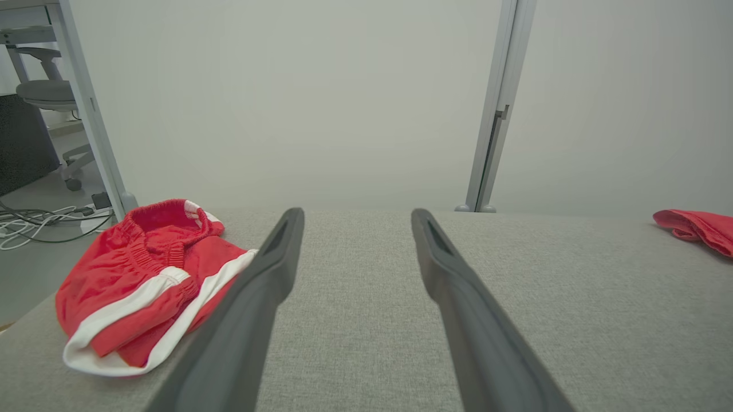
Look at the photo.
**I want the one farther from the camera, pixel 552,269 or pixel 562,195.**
pixel 562,195

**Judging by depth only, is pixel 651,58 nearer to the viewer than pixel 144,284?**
nope

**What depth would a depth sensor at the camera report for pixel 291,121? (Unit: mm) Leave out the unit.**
687

